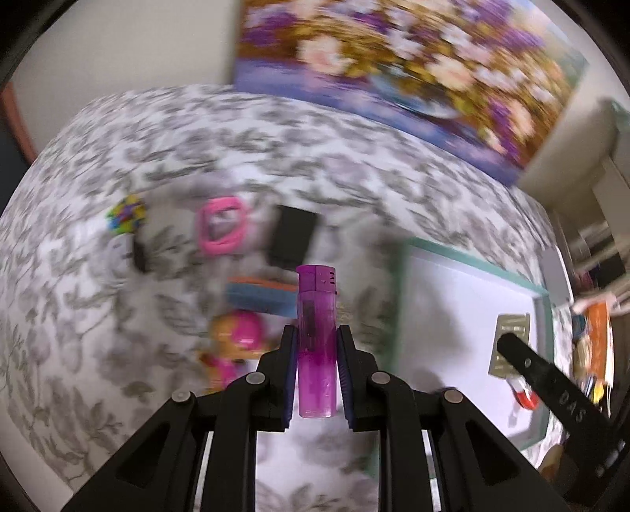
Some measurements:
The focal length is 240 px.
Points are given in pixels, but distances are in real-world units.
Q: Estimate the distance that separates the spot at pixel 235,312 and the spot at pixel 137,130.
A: The 3D distance between the spot at pixel 235,312 and the spot at pixel 137,130 comes to 36.9 centimetres.
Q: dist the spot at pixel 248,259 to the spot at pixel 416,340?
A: A straight line from the spot at pixel 248,259 to the spot at pixel 416,340 would be 18.0 centimetres long.
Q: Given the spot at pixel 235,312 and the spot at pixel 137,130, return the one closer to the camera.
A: When the spot at pixel 235,312 and the spot at pixel 137,130 are compared by distance to the camera, the closer is the spot at pixel 235,312.
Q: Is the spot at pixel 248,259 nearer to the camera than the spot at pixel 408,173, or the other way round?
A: Of the spot at pixel 408,173 and the spot at pixel 248,259, the lower depth value goes to the spot at pixel 248,259.
